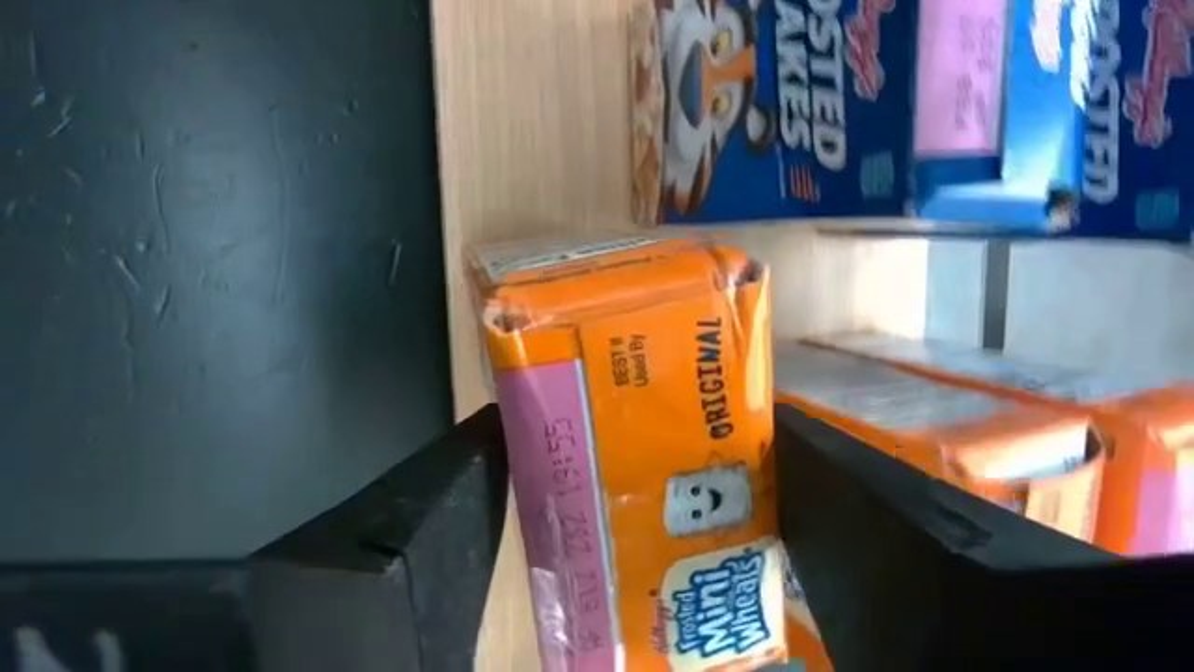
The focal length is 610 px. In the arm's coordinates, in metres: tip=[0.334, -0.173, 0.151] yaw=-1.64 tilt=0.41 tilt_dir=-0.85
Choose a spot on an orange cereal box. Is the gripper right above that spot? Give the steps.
Orange cereal box: at (642, 448)
Where the gripper would land: (652, 436)
Error right in the image ≈ -0.009 m
Error up in the image ≈ 0.002 m
Image right, in the arm's axes = (cos(yaw), sin(yaw)) = (cos(-1.64), sin(-1.64)) = (-0.069, -0.998)
Image up, in the arm's axes = (-sin(yaw), cos(yaw)) = (0.998, -0.069)
Move = error right × image right + error up × image up = -0.009 × (-0.069, -0.998) + 0.002 × (0.998, -0.069) = (0.003, 0.009) m
New position = tip + move = (0.334, -0.173) + (0.003, 0.009) = (0.337, -0.164) m
Distance to move = √(0.003² + 0.009²) = 0.009 m
Lined up (within 0.02 m)? 0.009 < 0.02, so yes
